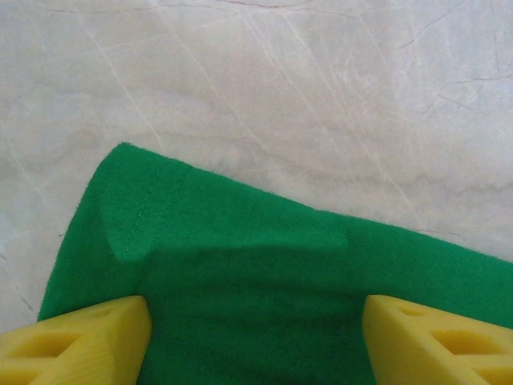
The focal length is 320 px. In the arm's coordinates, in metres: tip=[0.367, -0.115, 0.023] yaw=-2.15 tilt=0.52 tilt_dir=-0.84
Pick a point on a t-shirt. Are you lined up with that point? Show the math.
T-shirt: at (240, 257)
Going straight down, the gripper lands at: (254, 312)
Offset right in the picture ≈ -0.004 m
Offset up in the picture ≈ 0.018 m
Picture right, in the arm's axes = (cos(yaw), sin(yaw)) = (cos(-2.15), sin(-2.15)) = (-0.547, -0.837)
Picture up, in the arm's axes = (-sin(yaw), cos(yaw)) = (0.837, -0.547)
Move = offset right × picture right + offset up × picture up = -0.004 × (-0.547, -0.837) + 0.018 × (0.837, -0.547) = (0.017, -0.006) m
Goal = tip + move = (0.367, -0.115) + (0.017, -0.006) = (0.384, -0.121) m
Length of the move = √(0.017² + (-0.006)²) = 0.018 m
Lined up (within 0.02 m)? 0.018 < 0.02, so yes
